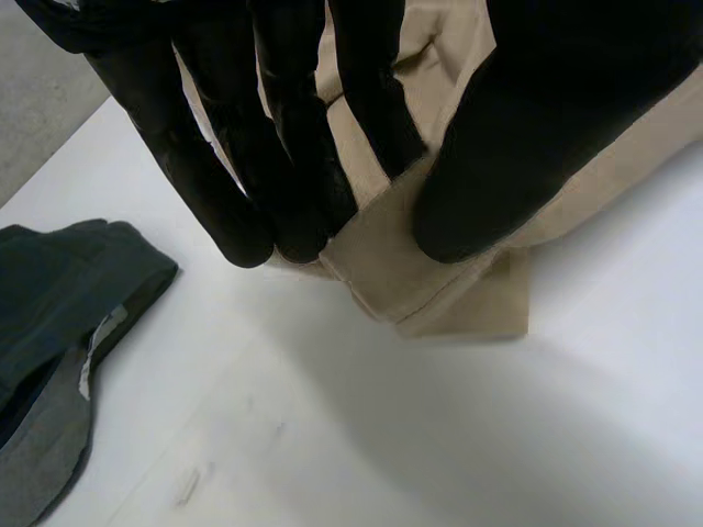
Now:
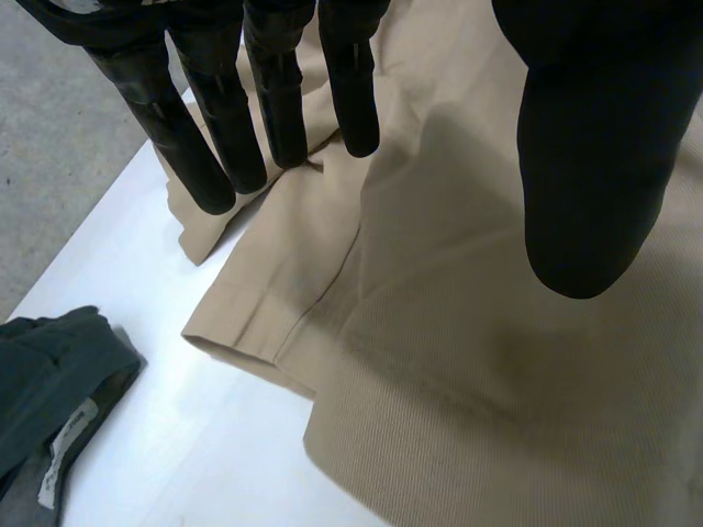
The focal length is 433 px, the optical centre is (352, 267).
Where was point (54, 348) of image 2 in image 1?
[82, 248]
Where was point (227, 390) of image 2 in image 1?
[288, 291]
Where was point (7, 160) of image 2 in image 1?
out of view
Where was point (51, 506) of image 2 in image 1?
[87, 397]
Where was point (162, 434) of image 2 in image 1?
[211, 332]
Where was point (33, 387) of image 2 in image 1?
[63, 283]
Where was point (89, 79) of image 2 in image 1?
out of view
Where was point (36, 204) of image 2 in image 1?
[16, 115]
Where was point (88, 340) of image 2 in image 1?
[122, 243]
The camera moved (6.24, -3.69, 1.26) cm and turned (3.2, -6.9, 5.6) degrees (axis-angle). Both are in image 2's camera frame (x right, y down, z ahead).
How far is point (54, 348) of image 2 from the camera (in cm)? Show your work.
Same point in image 1: (82, 248)
Lens distortion: small
Without the rotation = (82, 248) rotated by (-3.2, 6.9, -5.6) degrees = (150, 295)
Disparity in x = 150 - 54 = 96 px
Pixels from centre = 150 - 352 = -202 px
Depth = (focal length * move right - pixels from centre * move ahead) / disparity = (433 * 6.24 - (-202) * 1.26) / 96 = (2701.92 - (-254.52)) / 96 = 2956.44 / 96 = 30.8 cm
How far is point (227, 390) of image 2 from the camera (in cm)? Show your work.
Same point in image 1: (288, 291)
Lens distortion: small
Without the rotation = (288, 291) rotated by (-3.2, 6.9, -5.6) degrees = (344, 319)
Disparity in x = 344 - 227 = 117 px
Pixels from centre = 344 - 352 = -8 px
Depth = (focal length * move right - pixels from centre * move ahead) / disparity = (433 * 6.24 - (-8) * 1.26) / 117 = (2701.92 - (-10.08)) / 117 = 2712 / 117 = 23.2 cm
